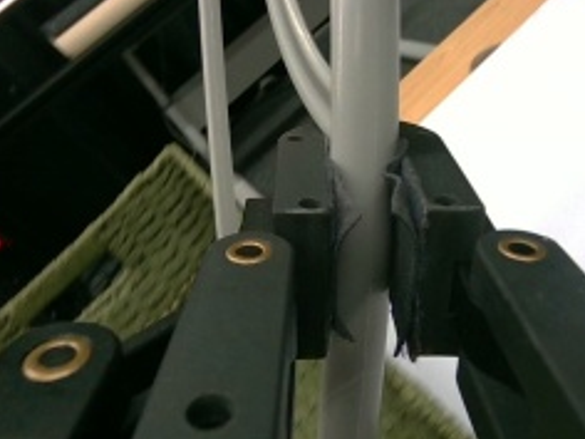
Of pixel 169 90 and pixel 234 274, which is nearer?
pixel 234 274

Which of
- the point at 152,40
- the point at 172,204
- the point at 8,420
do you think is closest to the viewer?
the point at 8,420

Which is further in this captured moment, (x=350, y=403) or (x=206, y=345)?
(x=350, y=403)

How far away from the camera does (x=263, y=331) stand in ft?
0.21

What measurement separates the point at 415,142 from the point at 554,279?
0.04 meters

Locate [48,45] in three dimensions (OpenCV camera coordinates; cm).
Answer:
(-64.1, -45.8, 141.3)

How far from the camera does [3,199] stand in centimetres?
162.4

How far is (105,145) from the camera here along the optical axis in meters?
1.59

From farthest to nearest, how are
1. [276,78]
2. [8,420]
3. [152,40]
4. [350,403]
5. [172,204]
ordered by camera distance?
[276,78]
[152,40]
[172,204]
[350,403]
[8,420]

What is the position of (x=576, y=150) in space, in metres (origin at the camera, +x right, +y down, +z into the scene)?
(0.192, -0.047, 0.351)

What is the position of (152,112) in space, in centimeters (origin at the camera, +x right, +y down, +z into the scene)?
(-41.8, -32.1, 161.1)

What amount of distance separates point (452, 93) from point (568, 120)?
116mm

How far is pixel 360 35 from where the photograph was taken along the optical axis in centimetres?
9.4

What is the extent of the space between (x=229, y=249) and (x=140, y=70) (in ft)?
5.05

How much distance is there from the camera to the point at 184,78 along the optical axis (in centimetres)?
168.8

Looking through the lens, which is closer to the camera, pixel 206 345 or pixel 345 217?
pixel 206 345

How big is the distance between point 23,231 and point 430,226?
5.965 ft

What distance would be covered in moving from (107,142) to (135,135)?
0.301ft

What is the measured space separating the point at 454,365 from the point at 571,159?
0.529ft

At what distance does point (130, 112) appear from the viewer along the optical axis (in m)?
1.60

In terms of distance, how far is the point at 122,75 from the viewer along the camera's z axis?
152.3 centimetres

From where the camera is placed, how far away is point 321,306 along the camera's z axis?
88 mm

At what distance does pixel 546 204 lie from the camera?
336 millimetres
